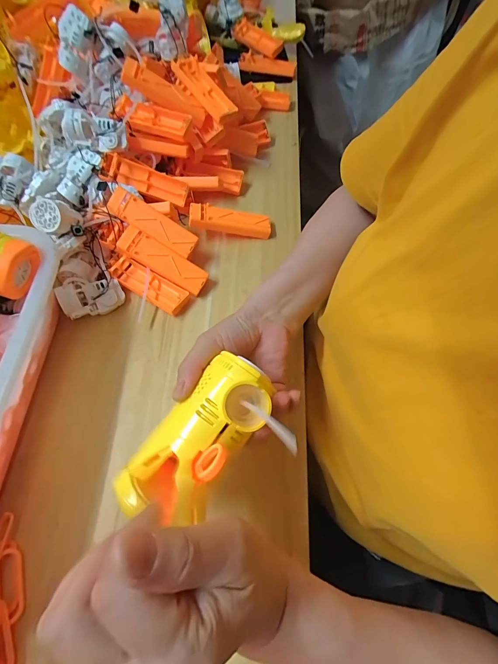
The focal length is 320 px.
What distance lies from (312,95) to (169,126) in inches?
31.93

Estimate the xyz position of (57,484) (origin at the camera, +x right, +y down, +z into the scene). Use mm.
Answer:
(-184, 146, 306)

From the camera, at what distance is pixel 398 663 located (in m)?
0.177

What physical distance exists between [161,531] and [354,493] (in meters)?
0.203

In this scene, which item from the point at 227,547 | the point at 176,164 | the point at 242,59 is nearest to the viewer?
the point at 227,547

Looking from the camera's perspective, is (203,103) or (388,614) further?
(203,103)

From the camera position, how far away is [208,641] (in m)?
0.123

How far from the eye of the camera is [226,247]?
438 millimetres

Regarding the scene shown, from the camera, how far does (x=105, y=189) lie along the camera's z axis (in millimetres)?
397

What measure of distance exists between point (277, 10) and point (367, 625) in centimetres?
116.4

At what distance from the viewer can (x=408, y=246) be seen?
212 millimetres

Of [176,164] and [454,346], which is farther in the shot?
[176,164]

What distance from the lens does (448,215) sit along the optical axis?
0.619ft

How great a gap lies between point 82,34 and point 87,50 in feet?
0.086

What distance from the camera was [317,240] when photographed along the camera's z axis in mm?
336

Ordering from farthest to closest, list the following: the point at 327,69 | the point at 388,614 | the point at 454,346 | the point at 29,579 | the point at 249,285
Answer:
1. the point at 327,69
2. the point at 249,285
3. the point at 29,579
4. the point at 388,614
5. the point at 454,346

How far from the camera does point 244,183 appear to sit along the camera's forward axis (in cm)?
49.5

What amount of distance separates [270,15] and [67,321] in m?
0.757

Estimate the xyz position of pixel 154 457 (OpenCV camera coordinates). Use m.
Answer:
(-0.063, 0.084, 0.215)

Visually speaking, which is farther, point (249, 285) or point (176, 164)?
point (176, 164)

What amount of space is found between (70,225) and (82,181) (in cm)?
8.1

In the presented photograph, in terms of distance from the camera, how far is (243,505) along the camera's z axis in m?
0.292

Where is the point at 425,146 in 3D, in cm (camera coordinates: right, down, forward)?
(12.4, -13.0, 22.4)
